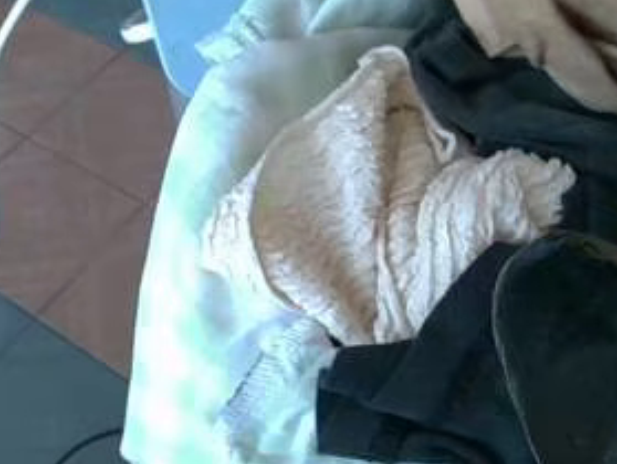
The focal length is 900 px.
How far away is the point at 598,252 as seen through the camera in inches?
3.74

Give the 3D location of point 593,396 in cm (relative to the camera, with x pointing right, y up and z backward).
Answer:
(2.5, -1.5, -8.5)

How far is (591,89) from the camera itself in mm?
252

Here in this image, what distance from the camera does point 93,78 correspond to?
1051mm

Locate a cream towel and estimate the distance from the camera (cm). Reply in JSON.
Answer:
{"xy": [381, 206], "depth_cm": 24.6}

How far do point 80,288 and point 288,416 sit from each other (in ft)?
2.400

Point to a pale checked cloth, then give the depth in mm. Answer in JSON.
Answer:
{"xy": [228, 372], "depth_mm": 232}

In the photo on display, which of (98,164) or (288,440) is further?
(98,164)

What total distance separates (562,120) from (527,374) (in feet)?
0.549

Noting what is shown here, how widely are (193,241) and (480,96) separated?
0.307 feet

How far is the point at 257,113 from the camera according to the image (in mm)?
270

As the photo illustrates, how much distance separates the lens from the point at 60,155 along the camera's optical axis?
992 mm

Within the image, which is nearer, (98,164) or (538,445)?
(538,445)

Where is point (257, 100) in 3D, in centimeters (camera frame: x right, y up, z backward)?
(-1.6, 4.0, -27.3)

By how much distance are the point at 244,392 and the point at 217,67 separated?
109 mm

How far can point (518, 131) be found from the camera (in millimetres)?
256

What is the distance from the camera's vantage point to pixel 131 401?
28.9 centimetres

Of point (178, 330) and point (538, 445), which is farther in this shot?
point (178, 330)

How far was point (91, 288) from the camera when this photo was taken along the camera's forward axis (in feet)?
3.008
